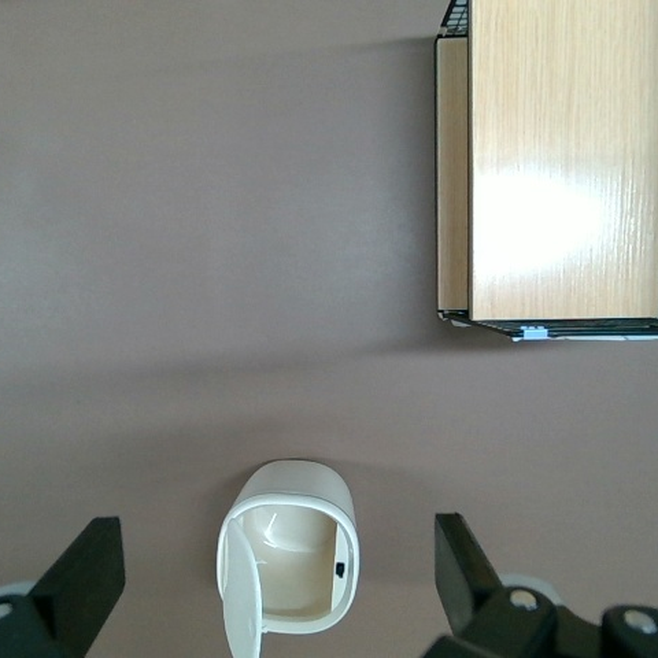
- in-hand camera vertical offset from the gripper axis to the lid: down by 22.1 centimeters
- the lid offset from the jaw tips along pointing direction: 29.0 centimeters
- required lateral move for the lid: left
